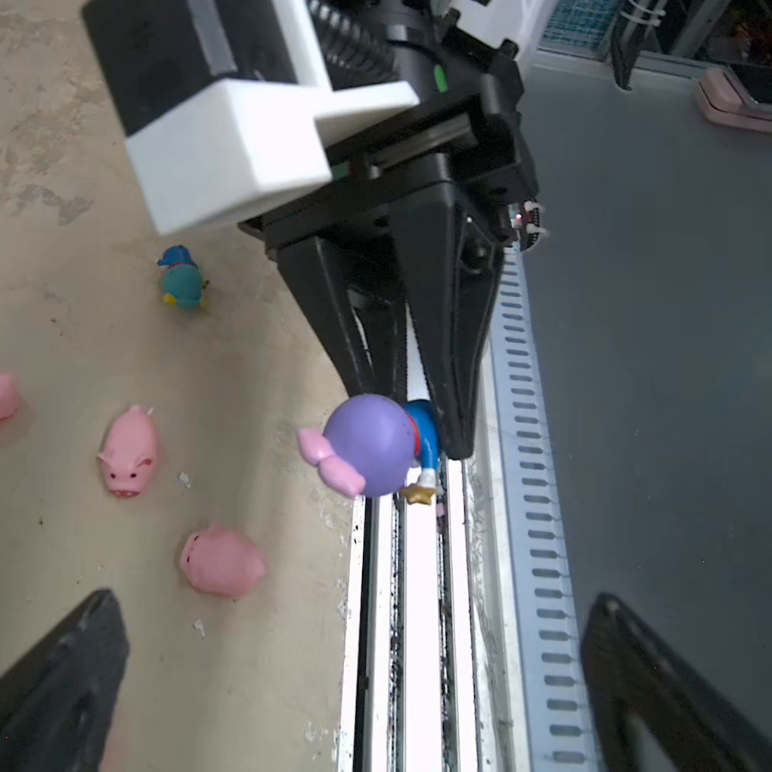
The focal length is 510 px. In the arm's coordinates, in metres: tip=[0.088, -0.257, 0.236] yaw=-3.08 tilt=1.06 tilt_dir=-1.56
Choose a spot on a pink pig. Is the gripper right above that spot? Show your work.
Pink pig: pixel (224, 560)
Going straight down, the gripper lands at: (312, 671)
Gap right in the image ≈ -0.052 m
Gap up in the image ≈ 0.047 m
Image right, in the arm's axes = (cos(yaw), sin(yaw)) = (cos(-3.08), sin(-3.08)) = (-0.998, -0.062)
Image up, in the arm's axes = (-sin(yaw), cos(yaw)) = (0.062, -0.998)
Move = gap right × image right + gap up × image up = -0.052 × (-0.998, -0.062) + 0.047 × (0.062, -0.998) = (0.055, -0.044) m
New position = tip + move = (0.088, -0.257) + (0.055, -0.044) = (0.143, -0.301) m
Distance to move = √(0.055² + (-0.044)²) = 0.070 m
Lined up (within 0.02 m)? 0.070 ≥ 0.02, so no
